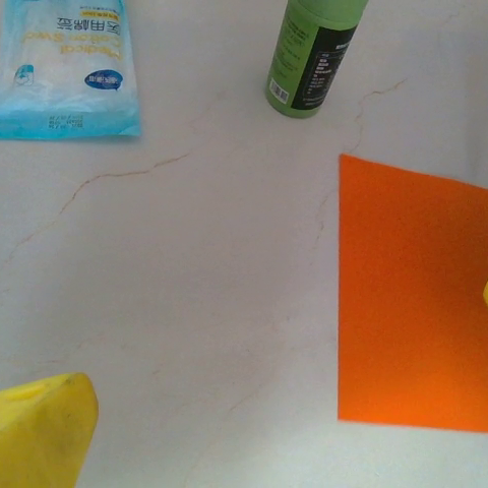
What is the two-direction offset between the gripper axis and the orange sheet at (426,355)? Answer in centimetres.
You'd move 8.9 cm right and 10.9 cm down.
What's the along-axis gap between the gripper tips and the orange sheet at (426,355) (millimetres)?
Approx. 137 mm.
